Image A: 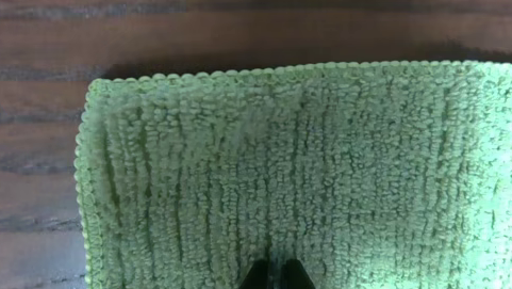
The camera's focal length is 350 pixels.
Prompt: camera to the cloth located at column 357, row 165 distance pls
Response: Approximately 0.090 m.

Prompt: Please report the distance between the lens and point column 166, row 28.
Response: About 0.086 m from the camera.

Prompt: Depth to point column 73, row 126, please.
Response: The camera is 0.087 m from point column 73, row 126.

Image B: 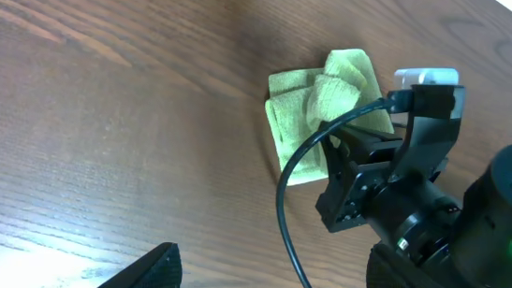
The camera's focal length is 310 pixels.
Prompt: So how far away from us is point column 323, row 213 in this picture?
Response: 0.236 m, roughly.

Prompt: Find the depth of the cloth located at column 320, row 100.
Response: 0.299 m or so.

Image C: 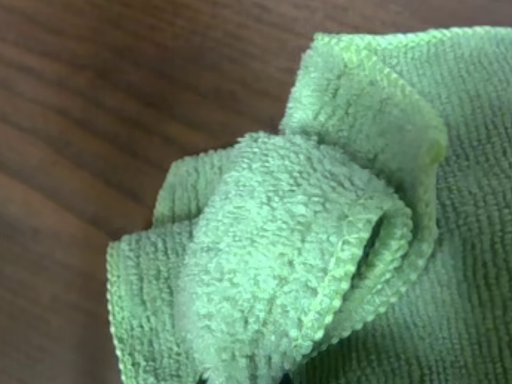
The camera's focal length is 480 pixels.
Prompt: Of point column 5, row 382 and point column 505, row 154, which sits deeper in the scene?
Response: Point column 5, row 382 sits farther back.

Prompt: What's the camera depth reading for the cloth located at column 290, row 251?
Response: It's 0.077 m away.

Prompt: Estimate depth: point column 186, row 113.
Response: Around 0.176 m.

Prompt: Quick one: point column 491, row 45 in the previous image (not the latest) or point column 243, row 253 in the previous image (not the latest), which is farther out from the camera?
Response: Point column 491, row 45 in the previous image (not the latest), by depth.

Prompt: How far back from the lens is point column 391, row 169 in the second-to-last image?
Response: The camera is 0.206 m from point column 391, row 169 in the second-to-last image.

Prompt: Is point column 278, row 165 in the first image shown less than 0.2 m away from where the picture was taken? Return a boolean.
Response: True

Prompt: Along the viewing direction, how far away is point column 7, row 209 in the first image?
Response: The depth is 0.087 m.

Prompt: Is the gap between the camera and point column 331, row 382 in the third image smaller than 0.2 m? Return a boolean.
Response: True

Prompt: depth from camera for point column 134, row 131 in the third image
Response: The depth is 0.174 m.

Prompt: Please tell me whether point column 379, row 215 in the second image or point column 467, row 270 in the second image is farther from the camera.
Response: Point column 379, row 215 in the second image is farther.

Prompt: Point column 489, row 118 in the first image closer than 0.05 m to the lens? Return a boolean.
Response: False

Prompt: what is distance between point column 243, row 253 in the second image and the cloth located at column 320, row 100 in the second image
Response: Just about 0.178 m.

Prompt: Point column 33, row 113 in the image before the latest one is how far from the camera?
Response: Estimated at 0.272 m.

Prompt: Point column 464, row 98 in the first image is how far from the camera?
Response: Close to 0.087 m.

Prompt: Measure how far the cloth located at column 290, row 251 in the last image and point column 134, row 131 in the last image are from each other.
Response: Straight line: 0.114 m.

